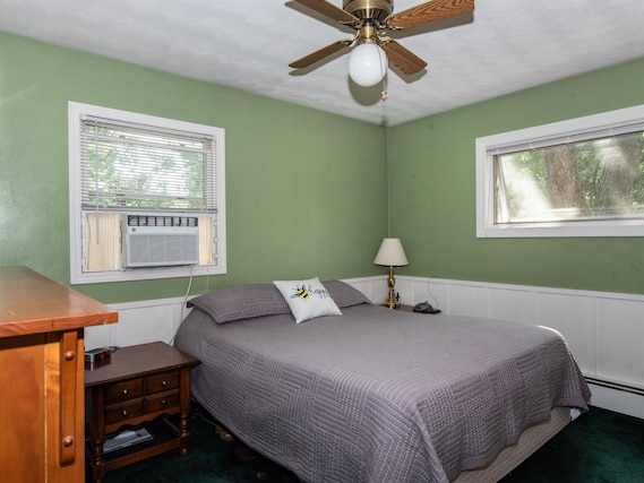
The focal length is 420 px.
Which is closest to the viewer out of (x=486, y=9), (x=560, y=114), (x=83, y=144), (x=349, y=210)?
(x=486, y=9)

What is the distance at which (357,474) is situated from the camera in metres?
1.61

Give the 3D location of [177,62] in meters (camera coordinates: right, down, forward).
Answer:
(-1.00, -1.23, 2.90)

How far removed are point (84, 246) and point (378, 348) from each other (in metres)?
1.98

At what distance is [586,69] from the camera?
304 centimetres

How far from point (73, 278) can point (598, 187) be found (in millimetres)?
3742

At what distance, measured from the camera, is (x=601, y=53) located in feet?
9.11

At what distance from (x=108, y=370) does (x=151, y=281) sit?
32.7 inches

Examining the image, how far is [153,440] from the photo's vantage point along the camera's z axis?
2.60m

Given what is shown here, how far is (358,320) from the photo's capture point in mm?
2959

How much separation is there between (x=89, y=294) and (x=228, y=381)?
3.83ft

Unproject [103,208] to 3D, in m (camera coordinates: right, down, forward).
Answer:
(-1.45, -0.22, 2.79)

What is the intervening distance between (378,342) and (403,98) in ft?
7.43

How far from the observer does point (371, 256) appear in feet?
14.6

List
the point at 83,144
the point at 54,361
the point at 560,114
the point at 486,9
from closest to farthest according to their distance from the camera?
the point at 54,361
the point at 486,9
the point at 83,144
the point at 560,114

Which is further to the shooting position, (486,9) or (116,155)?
(116,155)

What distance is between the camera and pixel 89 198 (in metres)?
2.75

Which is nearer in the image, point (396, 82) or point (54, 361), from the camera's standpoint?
point (54, 361)

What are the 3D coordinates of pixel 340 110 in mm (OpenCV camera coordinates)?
(174, -1254, 4011)

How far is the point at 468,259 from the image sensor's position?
389cm

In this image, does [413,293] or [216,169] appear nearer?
[216,169]

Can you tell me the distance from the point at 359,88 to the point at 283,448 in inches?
108

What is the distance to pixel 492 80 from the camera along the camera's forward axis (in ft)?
10.7
